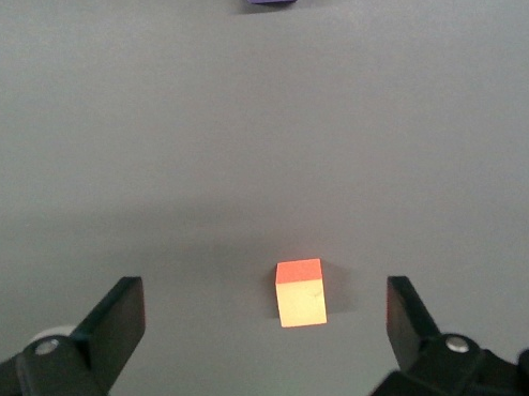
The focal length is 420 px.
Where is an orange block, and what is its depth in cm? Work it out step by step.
Pixel: (299, 285)
Edges: (296, 261), (303, 325)
Size in the image = sqrt((303 - 296)^2 + (325 - 261)^2) = 64 px
True size ≈ 8.2 cm
Distance = focal length * true size / size in the image = 420 * 8.2 / 64 = 53.8 cm
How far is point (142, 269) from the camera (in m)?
0.596
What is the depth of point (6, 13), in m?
0.540
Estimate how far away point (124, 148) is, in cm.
56.6
